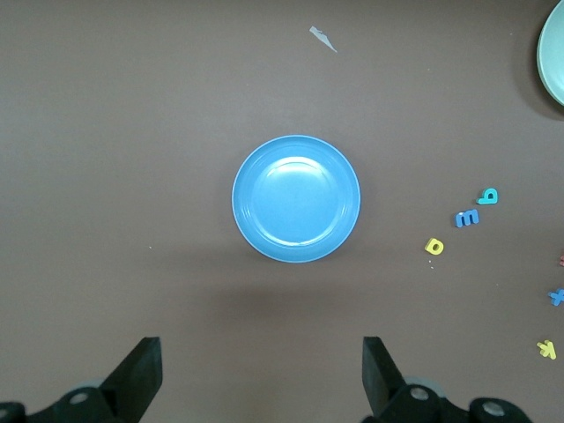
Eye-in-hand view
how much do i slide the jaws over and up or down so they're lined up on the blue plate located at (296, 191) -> right 2.8 centimeters, then up 6.6 centimeters
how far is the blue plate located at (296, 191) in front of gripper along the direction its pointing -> around 38.6 centimeters
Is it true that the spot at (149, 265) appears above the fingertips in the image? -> yes
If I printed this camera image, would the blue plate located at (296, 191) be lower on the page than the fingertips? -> no
